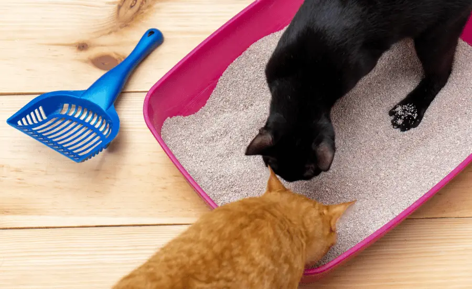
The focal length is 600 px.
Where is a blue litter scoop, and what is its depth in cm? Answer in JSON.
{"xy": [82, 109], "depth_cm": 89.0}
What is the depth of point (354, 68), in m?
0.80
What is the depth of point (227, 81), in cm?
91.3
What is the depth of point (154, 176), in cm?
87.2
